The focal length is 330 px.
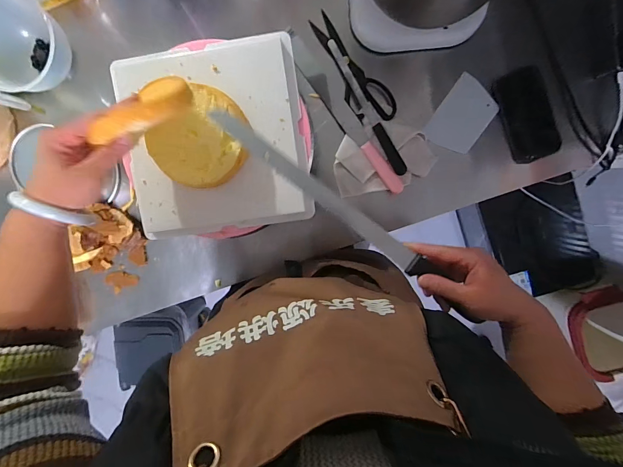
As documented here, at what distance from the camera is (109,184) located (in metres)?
0.636

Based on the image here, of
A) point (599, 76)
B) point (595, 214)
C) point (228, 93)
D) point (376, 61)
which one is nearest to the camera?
point (228, 93)

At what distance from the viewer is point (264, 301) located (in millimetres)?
364

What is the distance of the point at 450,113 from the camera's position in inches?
24.18

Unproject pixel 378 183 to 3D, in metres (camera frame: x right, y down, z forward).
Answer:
(0.125, -0.093, 0.616)

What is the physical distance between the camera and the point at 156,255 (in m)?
0.661

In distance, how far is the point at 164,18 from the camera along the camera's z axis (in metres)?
0.713

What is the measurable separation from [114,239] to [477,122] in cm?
72.1

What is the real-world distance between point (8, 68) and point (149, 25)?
0.277 meters

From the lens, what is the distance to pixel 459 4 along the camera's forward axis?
46.3cm

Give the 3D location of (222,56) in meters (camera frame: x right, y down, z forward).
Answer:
(-0.128, -0.256, 0.477)

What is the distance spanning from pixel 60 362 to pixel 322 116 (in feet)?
1.767

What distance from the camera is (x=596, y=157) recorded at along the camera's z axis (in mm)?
605

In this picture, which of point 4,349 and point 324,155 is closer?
point 4,349

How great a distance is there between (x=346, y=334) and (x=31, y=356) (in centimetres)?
31.1

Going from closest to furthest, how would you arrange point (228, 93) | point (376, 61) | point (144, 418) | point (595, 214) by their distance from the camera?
point (144, 418) < point (228, 93) < point (376, 61) < point (595, 214)

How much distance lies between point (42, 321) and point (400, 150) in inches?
21.84

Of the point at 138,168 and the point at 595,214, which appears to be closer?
the point at 138,168

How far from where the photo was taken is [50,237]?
34.9cm

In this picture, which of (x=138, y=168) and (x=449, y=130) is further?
(x=449, y=130)

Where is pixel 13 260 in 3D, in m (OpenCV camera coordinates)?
(-0.298, 0.028, 0.331)

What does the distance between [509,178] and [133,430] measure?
83.8cm

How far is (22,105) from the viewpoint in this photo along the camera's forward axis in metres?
0.608
